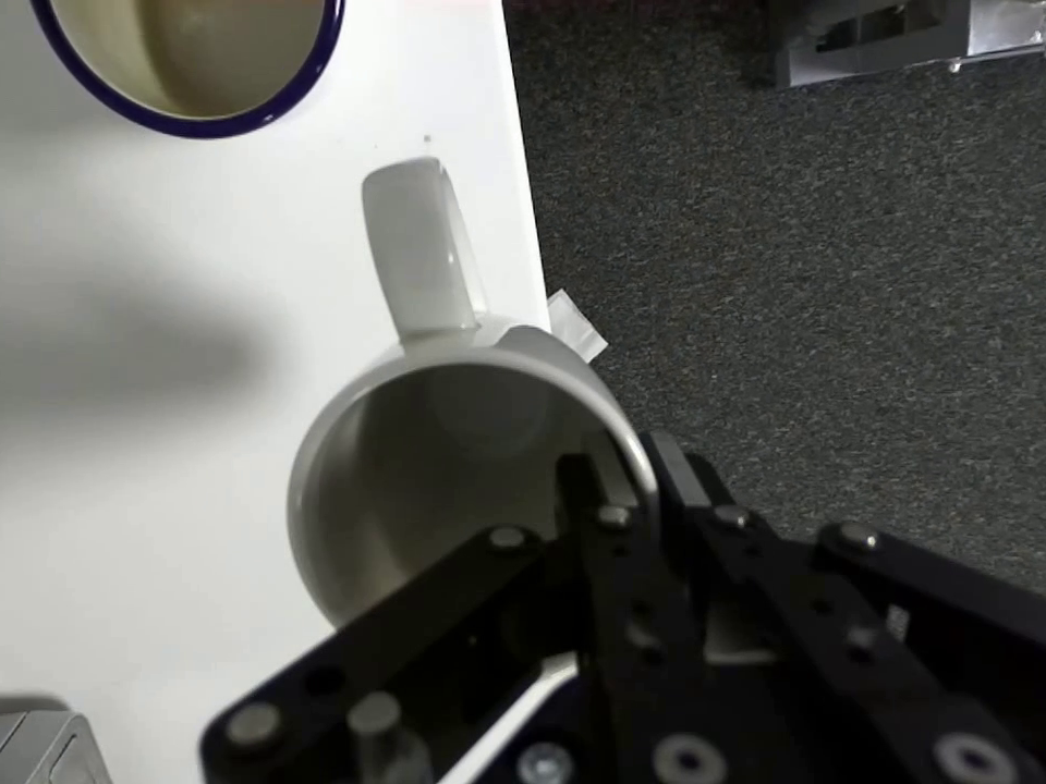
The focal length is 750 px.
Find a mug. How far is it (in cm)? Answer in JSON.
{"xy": [201, 66], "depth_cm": 29.6}
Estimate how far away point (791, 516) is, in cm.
142.6
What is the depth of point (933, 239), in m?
1.266
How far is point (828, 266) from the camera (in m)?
1.272
